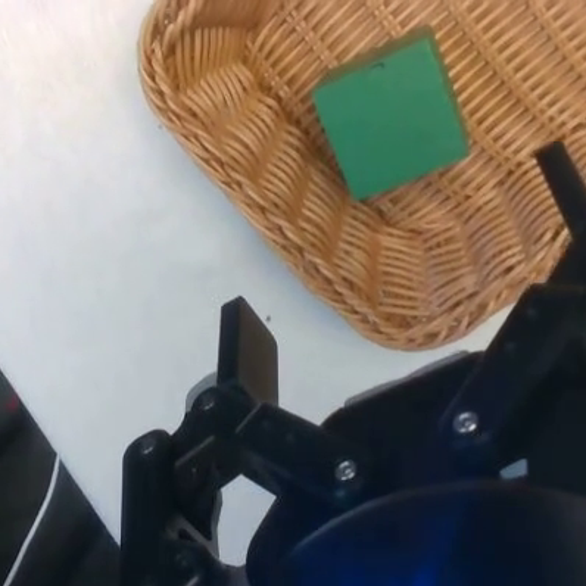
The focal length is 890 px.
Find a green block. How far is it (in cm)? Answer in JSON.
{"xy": [390, 115], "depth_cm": 36.0}
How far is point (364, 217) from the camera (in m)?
0.432
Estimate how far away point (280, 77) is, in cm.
41.6
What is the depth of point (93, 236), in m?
0.486
